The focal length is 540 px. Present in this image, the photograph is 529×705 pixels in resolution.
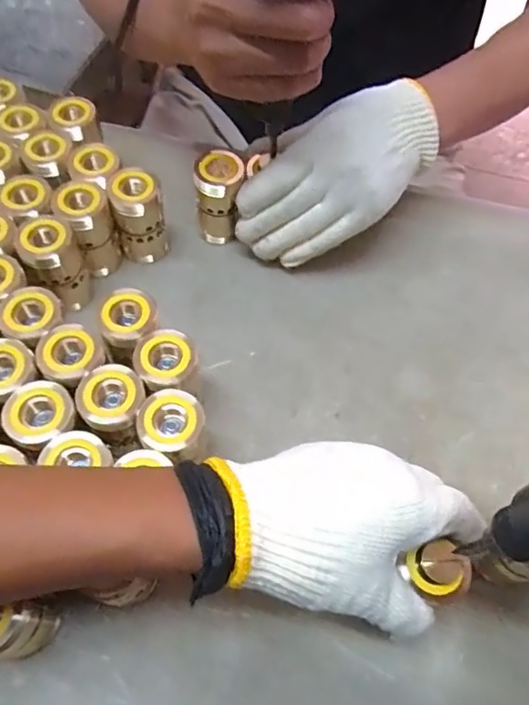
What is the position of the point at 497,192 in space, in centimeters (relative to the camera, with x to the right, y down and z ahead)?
(78.9, -54.0, 181.0)

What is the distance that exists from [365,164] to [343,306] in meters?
0.117

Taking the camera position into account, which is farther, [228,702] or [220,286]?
[220,286]

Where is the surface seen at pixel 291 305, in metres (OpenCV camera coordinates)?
(0.023, -0.040, 0.453)

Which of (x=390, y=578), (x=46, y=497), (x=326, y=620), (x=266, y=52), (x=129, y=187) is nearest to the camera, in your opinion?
(x=46, y=497)

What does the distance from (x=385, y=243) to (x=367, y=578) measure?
326 millimetres

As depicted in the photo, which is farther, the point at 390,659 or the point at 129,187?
the point at 129,187

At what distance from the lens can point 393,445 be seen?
0.401 metres

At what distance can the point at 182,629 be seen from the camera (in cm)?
33.4

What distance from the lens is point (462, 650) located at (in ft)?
1.111

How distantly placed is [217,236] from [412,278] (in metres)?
0.177

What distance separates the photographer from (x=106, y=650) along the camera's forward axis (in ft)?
1.059

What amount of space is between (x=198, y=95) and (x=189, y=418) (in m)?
0.552

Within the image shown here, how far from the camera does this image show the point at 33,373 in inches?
13.28

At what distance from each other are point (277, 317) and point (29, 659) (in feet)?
0.948

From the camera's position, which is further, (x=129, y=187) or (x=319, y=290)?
(x=319, y=290)

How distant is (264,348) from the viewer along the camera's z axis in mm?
432

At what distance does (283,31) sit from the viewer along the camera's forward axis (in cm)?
29.3

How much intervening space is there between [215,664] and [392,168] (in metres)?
0.366

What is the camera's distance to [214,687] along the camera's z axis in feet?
1.054

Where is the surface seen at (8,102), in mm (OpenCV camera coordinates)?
(-221, -216, 463)

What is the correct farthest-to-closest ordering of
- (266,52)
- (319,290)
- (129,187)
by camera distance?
(319,290)
(129,187)
(266,52)

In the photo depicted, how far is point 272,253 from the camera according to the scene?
1.486 feet
